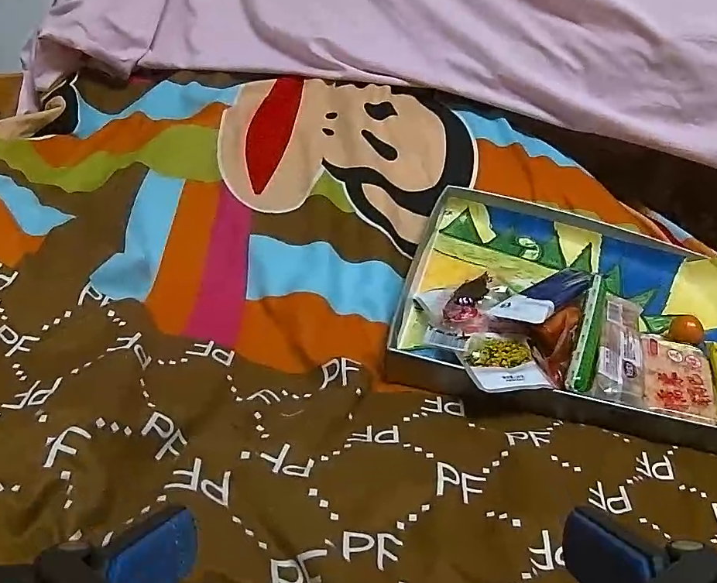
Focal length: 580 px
Given 53 cm, is the spot at pixel [5, 61] nearer the camera than that? Write 1 for yes and 0 for no.
0
Given 110 cm, is the spot at pixel [582, 234] nearer the camera than that? Write 1 for yes and 0 for no.
1
Given 40 cm, is the spot at pixel [22, 499] nearer the camera than that? Write 1 for yes and 0 for no.
1
